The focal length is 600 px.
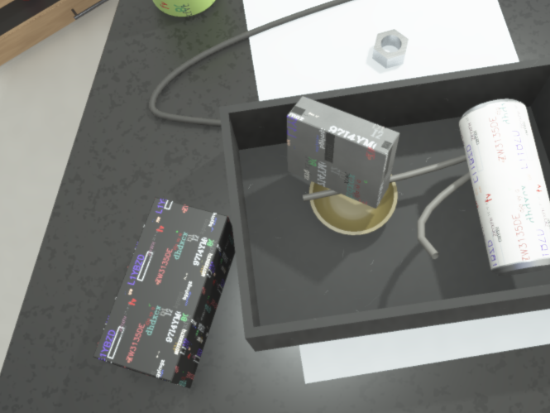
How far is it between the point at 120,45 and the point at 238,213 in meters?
0.275

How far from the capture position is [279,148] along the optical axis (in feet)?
1.908

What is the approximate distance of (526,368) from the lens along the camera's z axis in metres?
0.497

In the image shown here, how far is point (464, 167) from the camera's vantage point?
1.840 feet

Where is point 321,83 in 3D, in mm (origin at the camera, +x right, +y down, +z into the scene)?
(47, -125, 608)

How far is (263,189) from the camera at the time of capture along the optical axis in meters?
0.567

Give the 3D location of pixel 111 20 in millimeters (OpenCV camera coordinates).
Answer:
(-470, -534, 1722)

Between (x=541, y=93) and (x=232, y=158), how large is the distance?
0.292 m

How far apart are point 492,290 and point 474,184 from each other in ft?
0.331

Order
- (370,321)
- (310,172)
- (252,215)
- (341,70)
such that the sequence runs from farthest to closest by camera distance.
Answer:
(341,70) → (252,215) → (310,172) → (370,321)

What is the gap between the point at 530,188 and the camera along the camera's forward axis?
17.85 inches

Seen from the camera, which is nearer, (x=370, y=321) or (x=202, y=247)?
(x=370, y=321)

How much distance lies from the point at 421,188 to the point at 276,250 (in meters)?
0.146

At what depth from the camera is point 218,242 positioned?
48.2cm

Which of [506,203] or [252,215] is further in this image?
[252,215]

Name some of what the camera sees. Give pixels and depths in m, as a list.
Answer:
- box [169,293]: 0.469 m
- can [509,189]: 0.455 m

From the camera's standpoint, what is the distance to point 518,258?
44.4 cm

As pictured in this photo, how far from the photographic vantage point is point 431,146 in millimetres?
571
